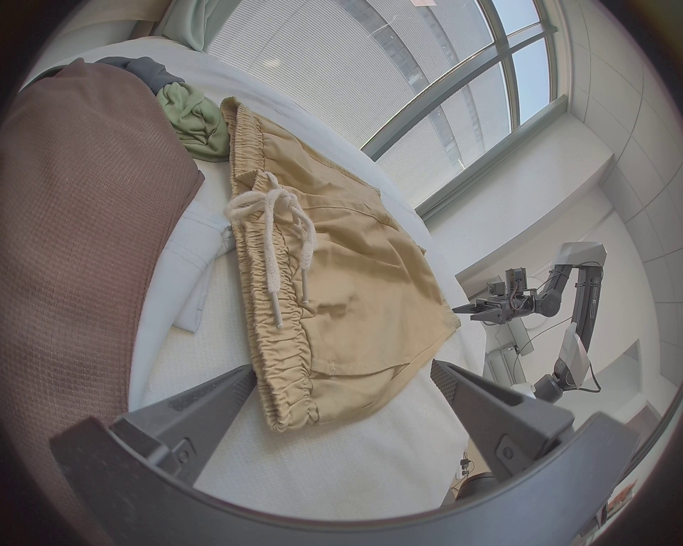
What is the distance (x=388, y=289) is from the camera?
23.3cm

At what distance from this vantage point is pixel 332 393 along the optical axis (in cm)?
10.4

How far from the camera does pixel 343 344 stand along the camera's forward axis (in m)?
0.131

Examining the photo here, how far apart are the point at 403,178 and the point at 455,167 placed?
0.674 meters

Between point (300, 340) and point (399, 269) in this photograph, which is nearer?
point (300, 340)

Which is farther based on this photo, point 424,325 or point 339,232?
point 424,325

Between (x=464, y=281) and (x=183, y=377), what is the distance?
280.8 centimetres

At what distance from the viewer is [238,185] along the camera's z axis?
0.138 m

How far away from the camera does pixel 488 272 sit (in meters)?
2.044

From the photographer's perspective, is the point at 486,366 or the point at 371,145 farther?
the point at 486,366

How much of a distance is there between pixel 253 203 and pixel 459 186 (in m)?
2.253

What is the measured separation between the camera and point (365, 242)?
8.44 inches

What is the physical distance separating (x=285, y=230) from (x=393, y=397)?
181mm

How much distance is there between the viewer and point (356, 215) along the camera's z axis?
0.717 feet

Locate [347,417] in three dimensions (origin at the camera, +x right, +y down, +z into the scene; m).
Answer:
(0.005, 0.105, 0.114)

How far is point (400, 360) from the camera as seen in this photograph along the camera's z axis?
6.95 inches

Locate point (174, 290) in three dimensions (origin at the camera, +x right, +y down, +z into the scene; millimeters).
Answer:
(-90, 9, 79)

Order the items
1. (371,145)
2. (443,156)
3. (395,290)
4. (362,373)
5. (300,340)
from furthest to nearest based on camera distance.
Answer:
(443,156)
(371,145)
(395,290)
(362,373)
(300,340)

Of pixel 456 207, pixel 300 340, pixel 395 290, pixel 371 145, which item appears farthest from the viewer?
pixel 456 207

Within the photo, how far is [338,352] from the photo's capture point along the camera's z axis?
124 mm

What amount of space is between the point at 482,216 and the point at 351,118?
160.7 centimetres

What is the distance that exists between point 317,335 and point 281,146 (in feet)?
0.603

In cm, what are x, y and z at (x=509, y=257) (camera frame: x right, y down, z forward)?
(217.8, -20.1, 185.0)
